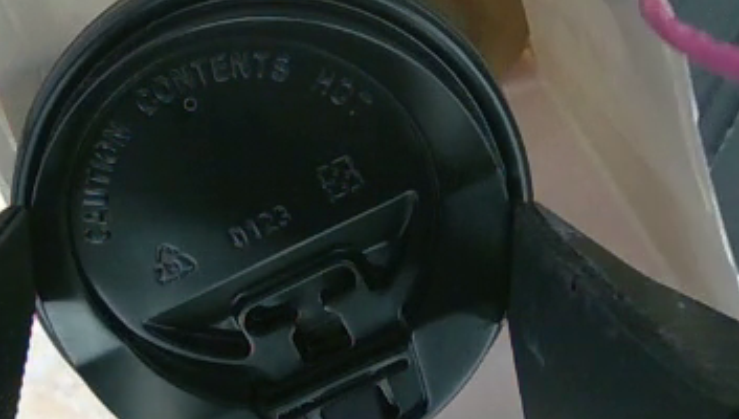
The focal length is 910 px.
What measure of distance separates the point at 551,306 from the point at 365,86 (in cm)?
4.2

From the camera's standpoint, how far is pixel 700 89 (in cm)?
40.6

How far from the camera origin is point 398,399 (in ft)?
0.503

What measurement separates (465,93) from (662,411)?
0.205 ft

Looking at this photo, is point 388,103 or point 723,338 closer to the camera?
point 723,338

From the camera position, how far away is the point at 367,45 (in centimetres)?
13.5

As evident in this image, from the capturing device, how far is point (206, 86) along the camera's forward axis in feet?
0.444

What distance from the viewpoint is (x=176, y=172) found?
0.459ft

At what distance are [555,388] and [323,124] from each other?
50 mm

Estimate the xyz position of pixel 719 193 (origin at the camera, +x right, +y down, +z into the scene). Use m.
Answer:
(0.155, -0.008, 0.423)

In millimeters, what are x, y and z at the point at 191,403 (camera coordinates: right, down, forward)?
(-30, 31, 150)

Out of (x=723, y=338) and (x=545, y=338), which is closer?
(x=723, y=338)

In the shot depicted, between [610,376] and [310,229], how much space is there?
0.183ft

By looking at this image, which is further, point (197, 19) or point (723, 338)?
point (197, 19)

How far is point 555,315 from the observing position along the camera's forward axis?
0.404ft

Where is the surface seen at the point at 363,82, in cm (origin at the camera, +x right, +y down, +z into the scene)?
(-0.1, -1.9, 13.7)

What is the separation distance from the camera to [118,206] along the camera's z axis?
14.1 centimetres

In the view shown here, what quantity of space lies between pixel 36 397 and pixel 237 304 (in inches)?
17.69

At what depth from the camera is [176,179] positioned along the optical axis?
140 mm

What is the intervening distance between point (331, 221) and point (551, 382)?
4.1 centimetres

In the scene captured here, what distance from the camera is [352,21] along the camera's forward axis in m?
0.135
